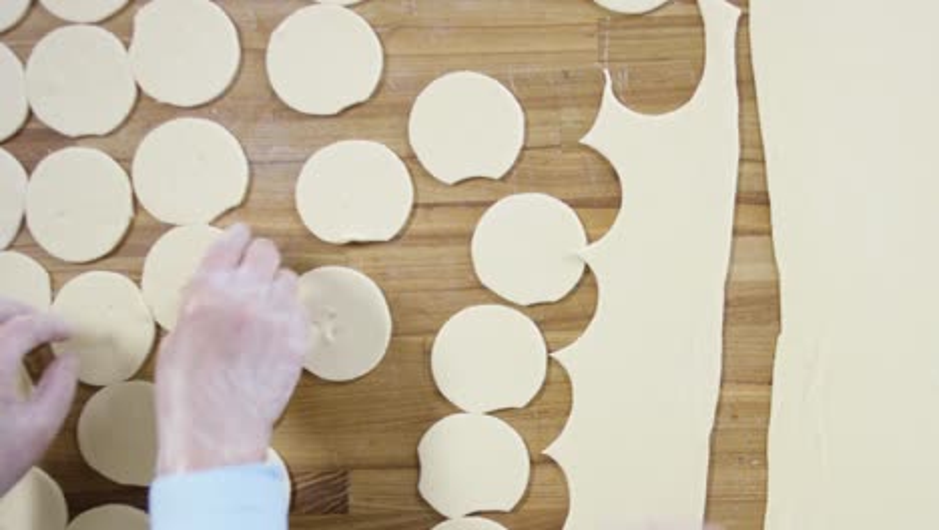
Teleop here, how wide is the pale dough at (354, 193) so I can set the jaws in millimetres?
78
